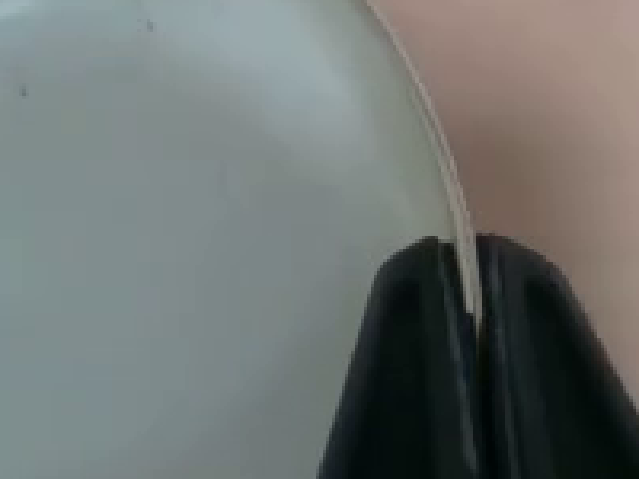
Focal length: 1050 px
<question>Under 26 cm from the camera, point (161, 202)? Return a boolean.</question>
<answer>true</answer>
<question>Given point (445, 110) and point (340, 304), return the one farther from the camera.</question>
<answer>Point (445, 110) is further away.</answer>
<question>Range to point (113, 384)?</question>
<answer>15.8 cm or so.</answer>
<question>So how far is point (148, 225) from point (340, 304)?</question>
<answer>3.2 cm or so.</answer>
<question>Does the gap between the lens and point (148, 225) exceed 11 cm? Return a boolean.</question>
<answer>true</answer>
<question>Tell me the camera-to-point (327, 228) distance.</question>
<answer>Looks like 14.7 cm.</answer>
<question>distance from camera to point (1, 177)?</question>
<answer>Depth: 16.3 cm.</answer>
